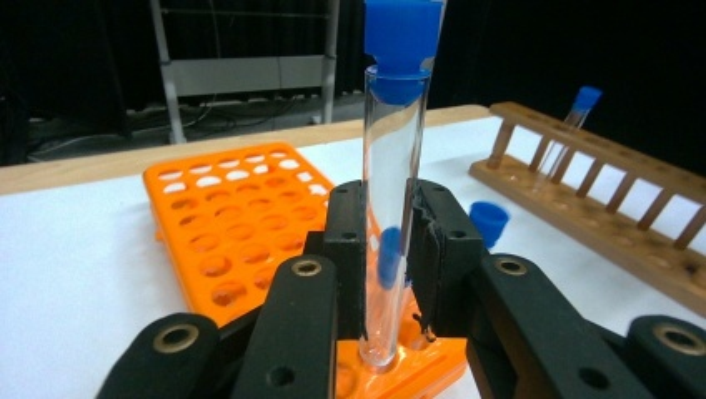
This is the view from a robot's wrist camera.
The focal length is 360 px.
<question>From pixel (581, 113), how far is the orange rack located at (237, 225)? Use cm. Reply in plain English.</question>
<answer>The distance is about 30.8 centimeters.</answer>
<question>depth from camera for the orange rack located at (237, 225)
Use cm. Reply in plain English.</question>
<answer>I'd say 23.4 centimeters.</answer>
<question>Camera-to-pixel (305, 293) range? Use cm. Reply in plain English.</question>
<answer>Around 6.4 centimeters.</answer>
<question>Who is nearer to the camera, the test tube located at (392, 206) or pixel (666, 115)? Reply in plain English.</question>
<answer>The closer one is the test tube located at (392, 206).</answer>
